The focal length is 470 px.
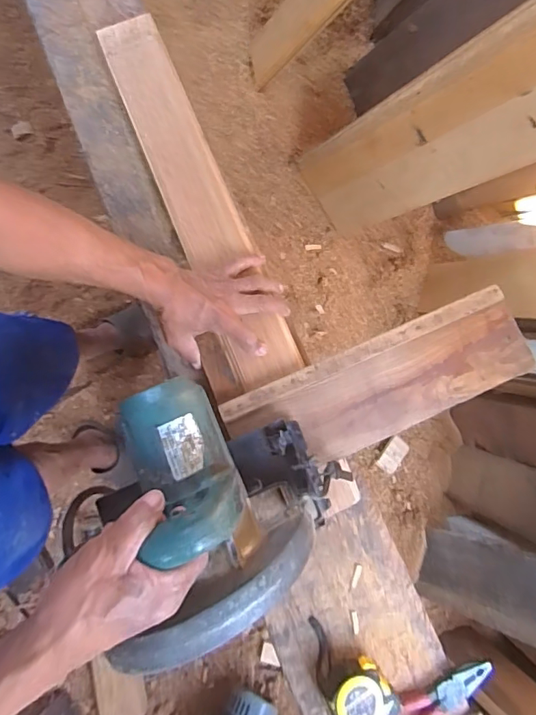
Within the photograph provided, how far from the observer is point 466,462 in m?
1.04

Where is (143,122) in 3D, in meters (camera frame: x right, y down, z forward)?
(-0.178, -0.349, 0.629)

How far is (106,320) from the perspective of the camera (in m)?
1.23

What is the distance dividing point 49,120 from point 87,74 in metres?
0.77

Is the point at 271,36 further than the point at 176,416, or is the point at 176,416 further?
the point at 271,36

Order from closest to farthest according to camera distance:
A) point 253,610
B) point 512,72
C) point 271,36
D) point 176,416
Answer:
1. point 253,610
2. point 176,416
3. point 512,72
4. point 271,36

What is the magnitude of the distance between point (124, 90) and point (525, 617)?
104.9 cm

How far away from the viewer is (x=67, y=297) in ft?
4.15

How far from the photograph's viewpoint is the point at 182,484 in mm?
467

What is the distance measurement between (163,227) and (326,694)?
60.3cm

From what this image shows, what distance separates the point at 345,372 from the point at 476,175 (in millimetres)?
401

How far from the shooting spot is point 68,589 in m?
0.36

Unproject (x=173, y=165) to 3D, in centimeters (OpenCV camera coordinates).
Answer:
(-13.2, -28.1, 62.6)

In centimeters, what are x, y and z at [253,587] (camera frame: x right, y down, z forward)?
(-1.1, 17.5, 42.7)

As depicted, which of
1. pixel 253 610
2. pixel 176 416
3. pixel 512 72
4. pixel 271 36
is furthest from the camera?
pixel 271 36

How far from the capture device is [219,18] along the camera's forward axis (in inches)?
35.50

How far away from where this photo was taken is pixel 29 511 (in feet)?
2.49

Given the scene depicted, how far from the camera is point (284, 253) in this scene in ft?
3.34

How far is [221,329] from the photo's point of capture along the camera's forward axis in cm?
57.2

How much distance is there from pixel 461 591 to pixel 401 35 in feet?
3.47

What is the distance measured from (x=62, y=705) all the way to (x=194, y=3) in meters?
1.57

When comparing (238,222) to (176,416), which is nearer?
(176,416)

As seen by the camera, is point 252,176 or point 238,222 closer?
point 238,222
